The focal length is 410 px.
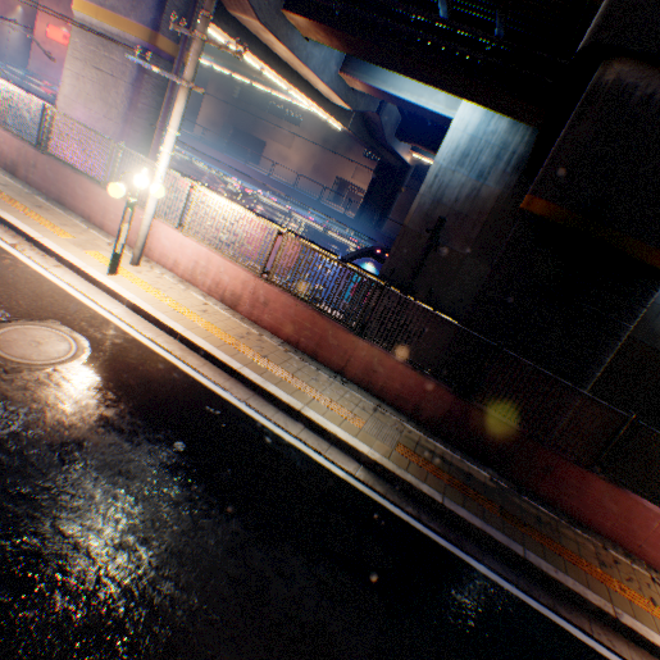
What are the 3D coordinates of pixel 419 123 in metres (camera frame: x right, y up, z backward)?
(6.33, 14.47, -27.96)

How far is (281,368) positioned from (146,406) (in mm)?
2770

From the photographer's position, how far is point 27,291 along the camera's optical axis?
292 inches

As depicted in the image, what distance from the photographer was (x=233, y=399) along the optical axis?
7.10 metres

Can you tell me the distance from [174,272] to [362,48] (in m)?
10.1

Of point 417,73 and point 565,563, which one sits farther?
point 417,73

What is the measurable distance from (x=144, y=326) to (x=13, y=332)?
2.03 m

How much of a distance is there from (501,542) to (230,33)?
55.5 ft

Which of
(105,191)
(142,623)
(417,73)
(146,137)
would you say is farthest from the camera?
(417,73)

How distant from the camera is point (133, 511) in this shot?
4582 millimetres

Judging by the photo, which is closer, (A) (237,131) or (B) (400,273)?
(B) (400,273)

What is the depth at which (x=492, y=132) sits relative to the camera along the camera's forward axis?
16.6 metres

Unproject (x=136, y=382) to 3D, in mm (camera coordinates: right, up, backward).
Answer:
(-2959, -795, -6461)

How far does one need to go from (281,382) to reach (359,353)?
186 centimetres

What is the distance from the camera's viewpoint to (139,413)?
5.91 m

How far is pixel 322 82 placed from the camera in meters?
17.9

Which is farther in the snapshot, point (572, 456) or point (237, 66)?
point (237, 66)

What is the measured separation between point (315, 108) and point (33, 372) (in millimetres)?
20988

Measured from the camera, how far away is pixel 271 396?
7395mm

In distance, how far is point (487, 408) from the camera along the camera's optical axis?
785cm

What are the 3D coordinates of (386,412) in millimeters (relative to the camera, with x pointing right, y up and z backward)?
(1181, -1673, -8467)

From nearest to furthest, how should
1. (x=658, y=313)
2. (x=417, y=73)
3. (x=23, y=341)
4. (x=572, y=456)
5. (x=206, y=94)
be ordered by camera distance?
(x=23, y=341), (x=572, y=456), (x=417, y=73), (x=658, y=313), (x=206, y=94)

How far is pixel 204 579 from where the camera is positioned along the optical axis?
4249mm
